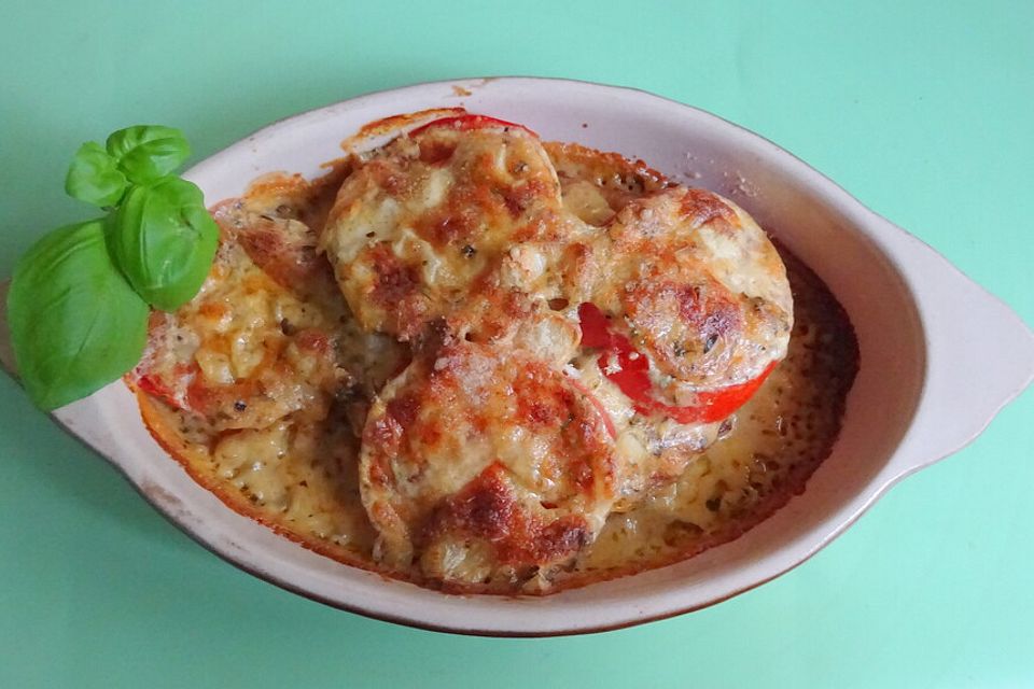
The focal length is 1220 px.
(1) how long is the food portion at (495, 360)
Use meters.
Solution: 0.206 m
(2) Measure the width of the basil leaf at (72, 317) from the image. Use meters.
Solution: 0.036 m
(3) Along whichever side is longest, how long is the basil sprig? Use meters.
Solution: 0.080 m
